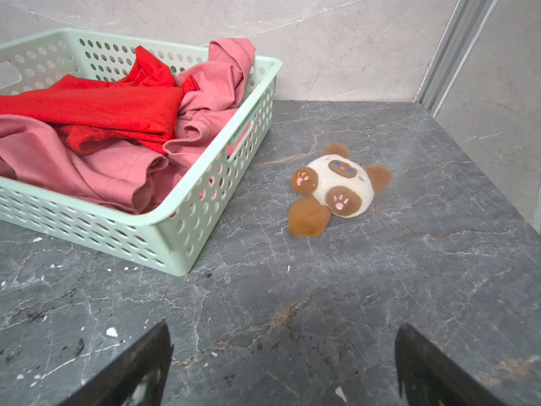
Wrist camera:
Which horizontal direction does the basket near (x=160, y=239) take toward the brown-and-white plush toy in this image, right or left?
right

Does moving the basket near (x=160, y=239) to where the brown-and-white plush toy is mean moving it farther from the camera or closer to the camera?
farther

